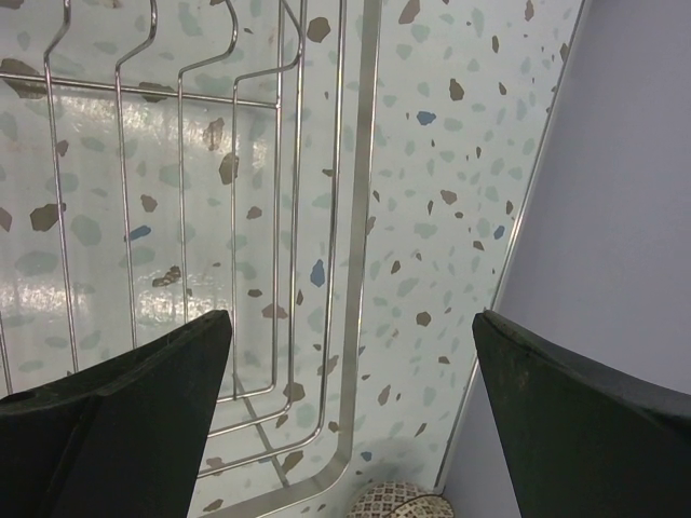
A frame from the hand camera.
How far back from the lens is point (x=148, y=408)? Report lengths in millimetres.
91 millimetres.

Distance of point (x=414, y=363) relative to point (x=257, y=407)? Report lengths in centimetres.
15.5 centimetres.

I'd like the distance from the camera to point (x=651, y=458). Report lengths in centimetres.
6.1 centimetres.

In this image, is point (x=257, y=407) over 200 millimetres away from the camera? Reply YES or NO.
YES.

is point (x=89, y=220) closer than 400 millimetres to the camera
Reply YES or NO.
YES.

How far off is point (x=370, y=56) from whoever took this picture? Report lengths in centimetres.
31.1 centimetres.

